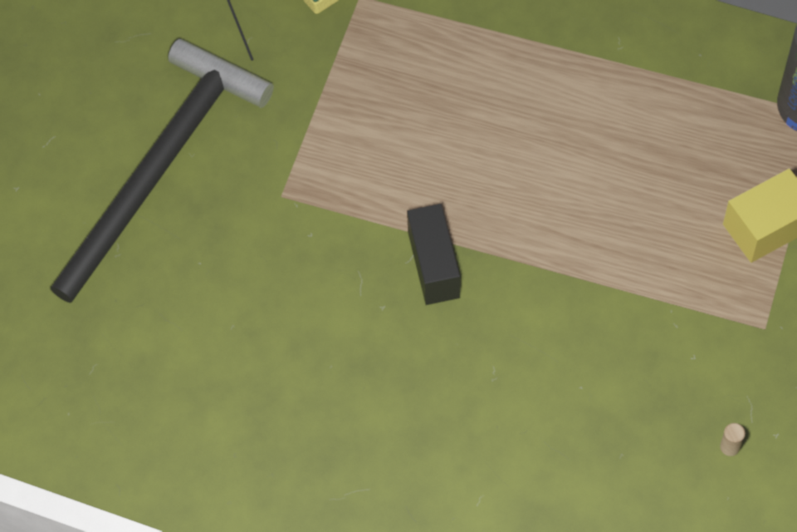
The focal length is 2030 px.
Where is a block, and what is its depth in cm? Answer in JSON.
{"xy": [764, 216], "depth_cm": 193.6}
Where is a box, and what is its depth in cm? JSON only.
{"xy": [433, 253], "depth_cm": 192.8}
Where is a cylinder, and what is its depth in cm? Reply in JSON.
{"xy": [732, 439], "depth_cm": 184.9}
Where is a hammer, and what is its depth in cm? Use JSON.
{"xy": [161, 155], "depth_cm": 201.4}
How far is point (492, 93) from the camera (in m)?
2.063
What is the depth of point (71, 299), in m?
1.957
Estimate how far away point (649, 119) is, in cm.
204.4
